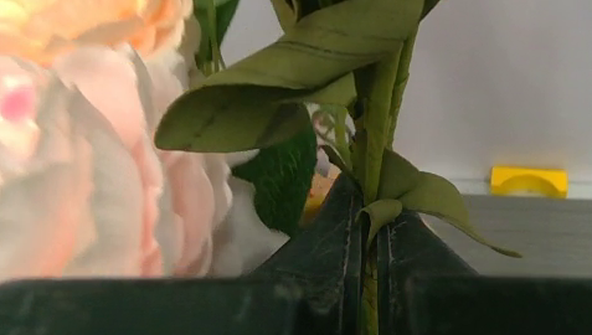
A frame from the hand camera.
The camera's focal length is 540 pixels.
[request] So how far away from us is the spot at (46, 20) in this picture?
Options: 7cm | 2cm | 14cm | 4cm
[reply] 14cm
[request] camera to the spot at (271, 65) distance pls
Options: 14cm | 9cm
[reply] 9cm
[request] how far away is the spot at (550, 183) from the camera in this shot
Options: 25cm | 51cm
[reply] 51cm
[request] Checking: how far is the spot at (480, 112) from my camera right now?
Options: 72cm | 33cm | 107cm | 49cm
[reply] 49cm
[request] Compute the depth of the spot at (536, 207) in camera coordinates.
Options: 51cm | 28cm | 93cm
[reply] 51cm
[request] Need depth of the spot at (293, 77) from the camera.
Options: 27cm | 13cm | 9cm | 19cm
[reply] 9cm
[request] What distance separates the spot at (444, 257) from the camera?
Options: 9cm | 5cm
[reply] 9cm
